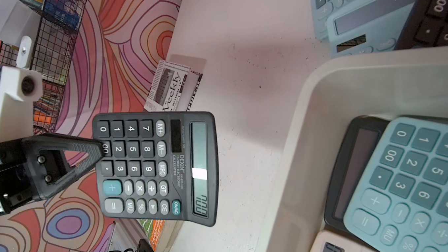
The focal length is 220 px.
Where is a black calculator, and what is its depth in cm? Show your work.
Pixel: (158, 165)
Endpoints: (96, 168), (217, 168)
Size in pixels = 217 - 96 = 121 px
Actual size ≈ 14.9 cm
Depth = focal length · actual size / size in pixels = 220 · 14.9 / 121 = 27.1 cm
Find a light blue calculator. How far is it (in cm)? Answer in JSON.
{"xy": [439, 208], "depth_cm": 18.4}
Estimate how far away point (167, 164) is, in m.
0.260
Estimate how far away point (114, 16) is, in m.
0.657
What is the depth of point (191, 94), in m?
0.573
